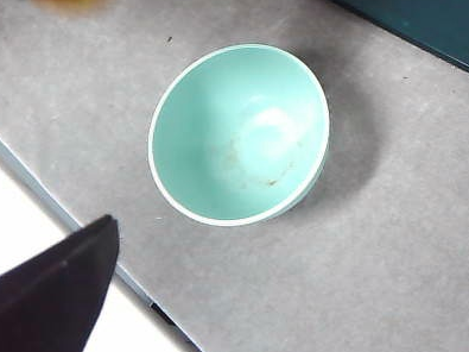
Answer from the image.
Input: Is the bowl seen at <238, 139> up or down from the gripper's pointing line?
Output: Down
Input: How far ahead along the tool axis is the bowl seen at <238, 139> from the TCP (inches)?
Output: 9.9 in
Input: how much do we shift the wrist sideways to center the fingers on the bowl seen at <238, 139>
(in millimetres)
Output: Left by 44 mm
